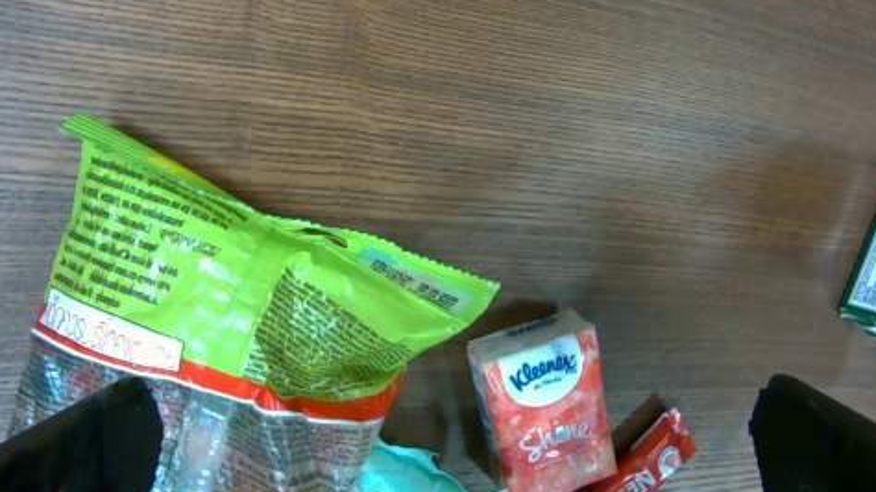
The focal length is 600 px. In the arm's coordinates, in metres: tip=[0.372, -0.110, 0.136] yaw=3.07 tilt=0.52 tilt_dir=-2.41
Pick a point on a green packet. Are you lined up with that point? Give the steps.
Green packet: pixel (267, 307)
Where the gripper would land: (334, 271)
Error right in the picture ≈ -0.022 m
Error up in the picture ≈ -0.009 m
Picture right, in the arm's axes = (cos(yaw), sin(yaw)) = (cos(3.07), sin(3.07)) = (-0.997, 0.072)
Picture up, in the arm's axes = (-sin(yaw), cos(yaw)) = (-0.072, -0.997)
Move = error right × picture right + error up × picture up = -0.022 × (-0.997, 0.072) + (-0.009) × (-0.072, -0.997) = (0.023, 0.007) m
Target = tip + move = (0.372, -0.110) + (0.023, 0.007) = (0.395, -0.103) m
Length of the move = √(0.023² + 0.007²) = 0.024 m
Lined up (within 0.02 m)? 0.024 ≥ 0.02, so no
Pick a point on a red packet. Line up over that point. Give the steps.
Red packet: pixel (535, 361)
Where the gripper would land: (334, 271)
Error right in the picture ≈ 0.082 m
Error up in the picture ≈ -0.046 m
Picture right, in the arm's axes = (cos(yaw), sin(yaw)) = (cos(3.07), sin(3.07)) = (-0.997, 0.072)
Picture up, in the arm's axes = (-sin(yaw), cos(yaw)) = (-0.072, -0.997)
Move = error right × picture right + error up × picture up = 0.082 × (-0.997, 0.072) + (-0.046) × (-0.072, -0.997) = (-0.078, 0.052) m
Target = tip + move = (0.372, -0.110) + (-0.078, 0.052) = (0.294, -0.058) m
Length of the move = √((-0.078)² + 0.052²) = 0.094 m
Lined up before the move (within 0.02 m)? 0.094 ≥ 0.02, so no
